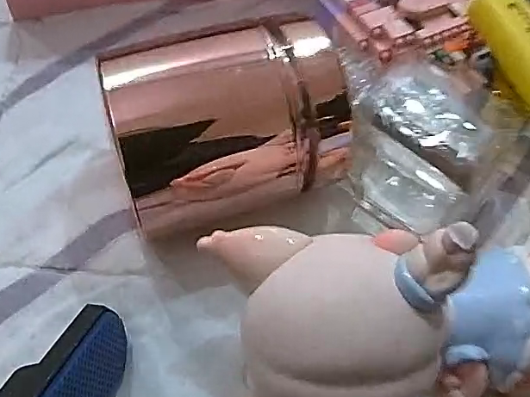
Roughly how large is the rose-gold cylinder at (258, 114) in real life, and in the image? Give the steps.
Real span ~ 5.0 cm
Edges: (117, 150), (347, 92)
Span in pixels = sqrt((347 - 117)**2 + (150 - 92)**2) = 237 px
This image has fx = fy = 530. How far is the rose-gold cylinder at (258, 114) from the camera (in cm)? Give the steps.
Distance = focal length * real span / span in pixels = 530 * 5.0 / 237 = 11.2 cm
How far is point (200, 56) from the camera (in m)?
0.110
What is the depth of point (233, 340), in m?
0.113
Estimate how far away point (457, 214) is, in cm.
14.2
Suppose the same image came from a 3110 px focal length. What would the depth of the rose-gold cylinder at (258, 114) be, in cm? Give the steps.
Distance = focal length * real span / span in pixels = 3110 * 5.0 / 237 = 65.6 cm
